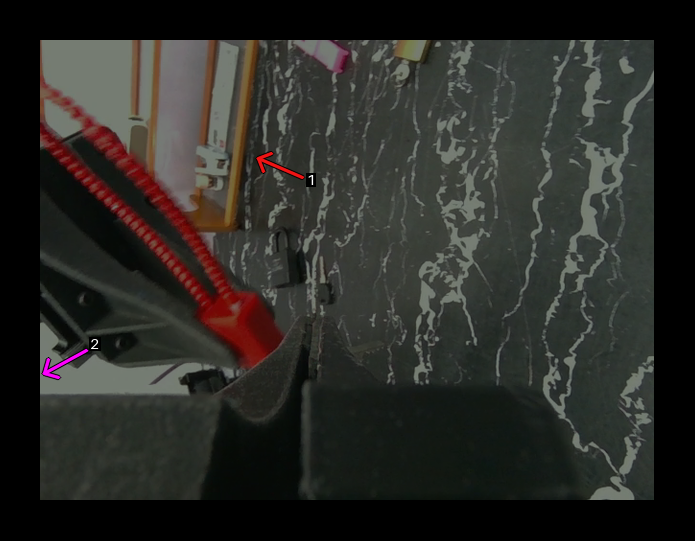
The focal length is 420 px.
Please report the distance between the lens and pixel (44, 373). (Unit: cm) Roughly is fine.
76 centimetres
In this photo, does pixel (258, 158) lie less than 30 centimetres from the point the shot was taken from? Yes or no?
no
